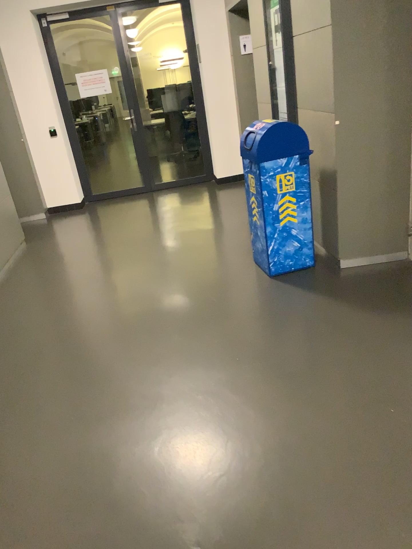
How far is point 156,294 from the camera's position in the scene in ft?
11.0

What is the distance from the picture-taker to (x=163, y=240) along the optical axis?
4465mm

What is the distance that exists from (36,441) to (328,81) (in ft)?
8.55

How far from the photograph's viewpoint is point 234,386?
2.27 meters

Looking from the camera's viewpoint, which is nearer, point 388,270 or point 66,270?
point 388,270

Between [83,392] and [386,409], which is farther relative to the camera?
[83,392]

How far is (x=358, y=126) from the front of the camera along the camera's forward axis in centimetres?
294

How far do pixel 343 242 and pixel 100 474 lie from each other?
7.30 ft

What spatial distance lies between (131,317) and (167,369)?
2.31 ft

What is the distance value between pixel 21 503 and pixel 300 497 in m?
1.08

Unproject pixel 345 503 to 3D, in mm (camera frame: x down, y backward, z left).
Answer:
(818, -1578, -488)

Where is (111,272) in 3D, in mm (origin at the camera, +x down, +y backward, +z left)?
(33, -3891, 800)

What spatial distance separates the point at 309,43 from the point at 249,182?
989 mm

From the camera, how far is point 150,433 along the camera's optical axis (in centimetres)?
204

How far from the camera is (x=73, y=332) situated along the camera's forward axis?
3016mm

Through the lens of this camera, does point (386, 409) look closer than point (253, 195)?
Yes

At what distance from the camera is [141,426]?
6.84ft

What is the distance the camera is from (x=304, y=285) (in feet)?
10.5

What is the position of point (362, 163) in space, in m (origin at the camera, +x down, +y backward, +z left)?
(-0.71, -3.04, -1.05)

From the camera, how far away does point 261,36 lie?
422 cm

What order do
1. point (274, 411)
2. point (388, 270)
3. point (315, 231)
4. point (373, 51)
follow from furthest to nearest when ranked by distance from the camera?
point (315, 231)
point (388, 270)
point (373, 51)
point (274, 411)

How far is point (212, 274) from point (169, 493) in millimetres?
2006

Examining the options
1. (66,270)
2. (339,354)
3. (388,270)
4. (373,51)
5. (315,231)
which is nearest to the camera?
(339,354)
